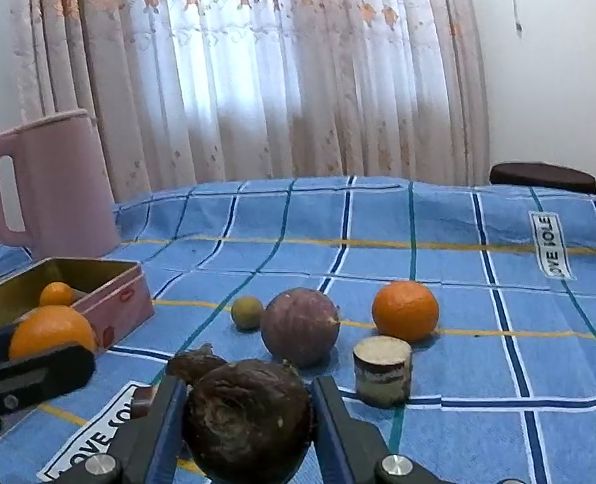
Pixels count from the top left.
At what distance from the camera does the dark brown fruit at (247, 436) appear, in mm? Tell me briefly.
Maybe 95mm.
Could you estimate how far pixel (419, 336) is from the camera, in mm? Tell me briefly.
Looks like 260mm.
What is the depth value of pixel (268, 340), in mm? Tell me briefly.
It's about 244mm away.
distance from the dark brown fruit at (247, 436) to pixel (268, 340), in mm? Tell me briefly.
About 149mm, straight-line.
